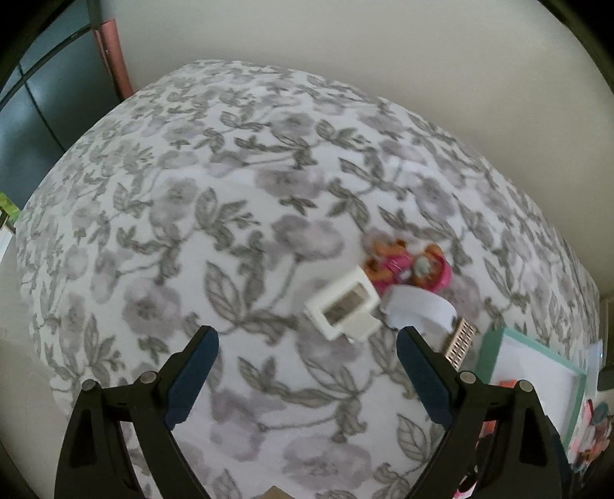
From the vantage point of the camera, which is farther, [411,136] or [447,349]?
[411,136]

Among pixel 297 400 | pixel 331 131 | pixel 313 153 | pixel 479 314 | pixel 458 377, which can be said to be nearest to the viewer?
pixel 458 377

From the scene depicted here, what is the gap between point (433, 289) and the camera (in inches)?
6.98

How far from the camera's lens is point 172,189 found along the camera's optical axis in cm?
23.5

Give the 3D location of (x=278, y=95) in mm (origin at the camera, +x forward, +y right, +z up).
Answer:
(326, -48, 287)

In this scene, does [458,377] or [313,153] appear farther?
[313,153]

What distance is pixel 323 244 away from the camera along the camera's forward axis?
0.706 feet

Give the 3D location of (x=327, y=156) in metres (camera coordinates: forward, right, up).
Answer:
(0.262, 0.026, 0.128)

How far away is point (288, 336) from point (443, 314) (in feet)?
0.397

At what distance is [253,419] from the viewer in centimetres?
15.3

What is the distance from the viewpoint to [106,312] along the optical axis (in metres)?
0.175

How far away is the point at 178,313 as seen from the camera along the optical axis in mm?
183

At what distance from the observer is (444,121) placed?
32.3 centimetres

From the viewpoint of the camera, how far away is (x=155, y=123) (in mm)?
299

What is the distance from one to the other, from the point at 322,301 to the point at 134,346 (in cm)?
17.7

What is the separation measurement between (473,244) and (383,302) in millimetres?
150

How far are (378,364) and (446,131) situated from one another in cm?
42.0

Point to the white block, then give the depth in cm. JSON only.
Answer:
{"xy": [347, 309], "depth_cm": 16.6}
